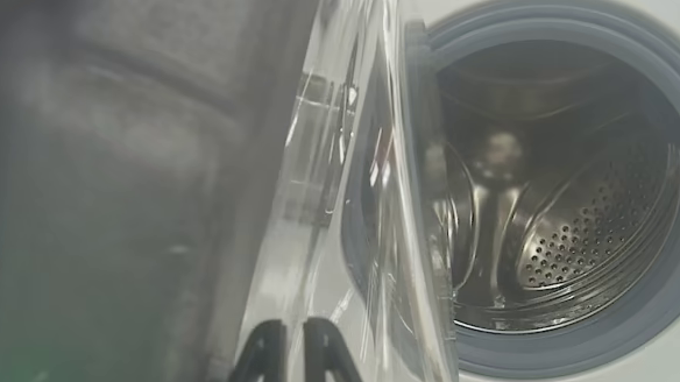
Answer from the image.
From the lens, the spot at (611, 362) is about twenty-one inches away.
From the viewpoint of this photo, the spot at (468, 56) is twenty inches away.
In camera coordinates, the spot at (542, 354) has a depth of twenty-one inches.
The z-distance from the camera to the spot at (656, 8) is eighteen inches.
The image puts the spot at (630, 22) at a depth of nineteen inches.
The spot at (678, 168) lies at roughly nineteen inches from the camera.
